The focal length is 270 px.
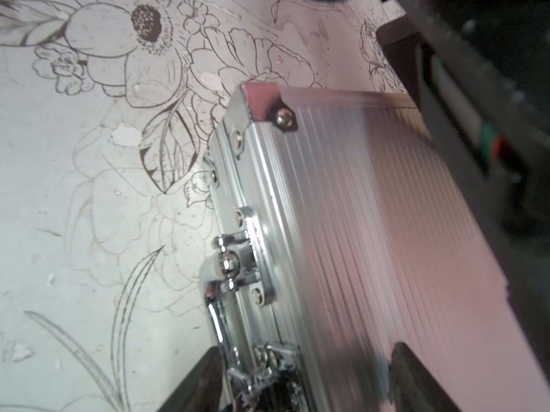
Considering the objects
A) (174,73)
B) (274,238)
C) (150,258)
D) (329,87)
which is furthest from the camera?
(329,87)

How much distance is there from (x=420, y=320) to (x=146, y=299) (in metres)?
0.12

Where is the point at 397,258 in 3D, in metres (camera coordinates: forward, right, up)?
(0.105, 0.050, -0.020)

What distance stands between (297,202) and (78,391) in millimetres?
105

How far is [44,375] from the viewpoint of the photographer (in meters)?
0.11

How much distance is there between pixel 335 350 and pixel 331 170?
0.06 metres

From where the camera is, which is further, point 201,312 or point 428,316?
point 201,312

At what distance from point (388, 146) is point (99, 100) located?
0.451 ft

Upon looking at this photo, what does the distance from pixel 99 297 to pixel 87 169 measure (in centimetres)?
5.2

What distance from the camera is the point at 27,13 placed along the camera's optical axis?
138 mm

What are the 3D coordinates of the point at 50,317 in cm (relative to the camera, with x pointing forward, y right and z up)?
(11.3, -8.3, -3.9)

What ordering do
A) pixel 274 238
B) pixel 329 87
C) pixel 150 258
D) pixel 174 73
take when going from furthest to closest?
1. pixel 329 87
2. pixel 174 73
3. pixel 150 258
4. pixel 274 238

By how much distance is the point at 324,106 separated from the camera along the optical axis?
0.11 m

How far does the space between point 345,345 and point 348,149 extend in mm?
68

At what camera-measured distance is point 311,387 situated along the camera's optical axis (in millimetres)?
85

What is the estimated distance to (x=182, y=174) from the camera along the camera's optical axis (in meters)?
0.15

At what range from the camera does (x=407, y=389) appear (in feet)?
0.25

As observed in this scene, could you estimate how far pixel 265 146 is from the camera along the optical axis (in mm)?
94

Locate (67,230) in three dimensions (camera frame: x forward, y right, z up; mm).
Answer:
(122, -83, -9)

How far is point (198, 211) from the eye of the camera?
14.5cm

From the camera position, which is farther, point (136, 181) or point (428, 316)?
point (136, 181)

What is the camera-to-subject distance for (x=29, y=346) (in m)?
0.11

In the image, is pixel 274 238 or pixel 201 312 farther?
pixel 201 312
